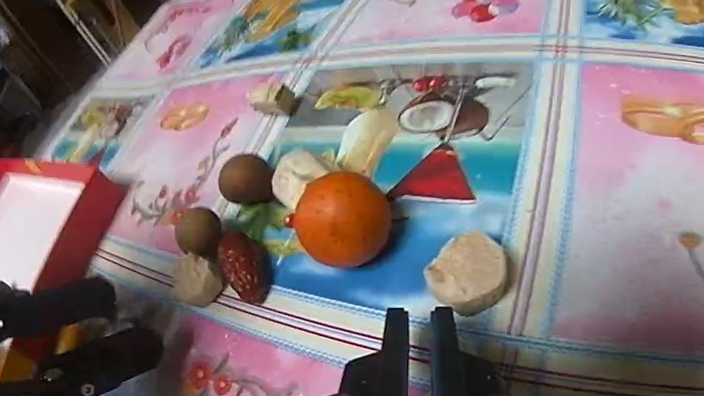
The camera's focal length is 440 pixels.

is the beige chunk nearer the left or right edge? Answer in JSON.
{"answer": "right"}
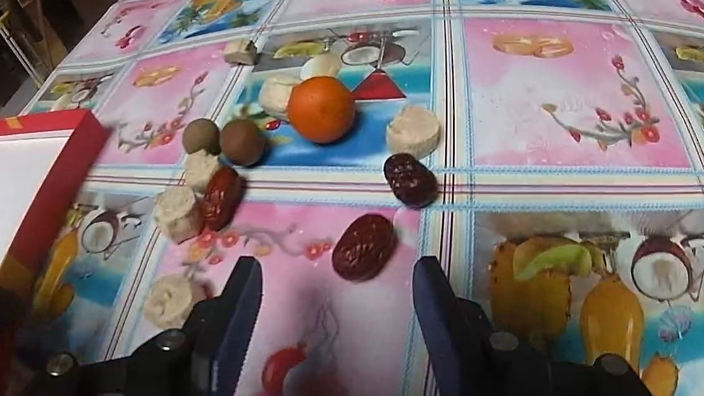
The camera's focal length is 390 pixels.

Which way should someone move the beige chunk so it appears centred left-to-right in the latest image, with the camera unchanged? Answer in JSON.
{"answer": "right"}
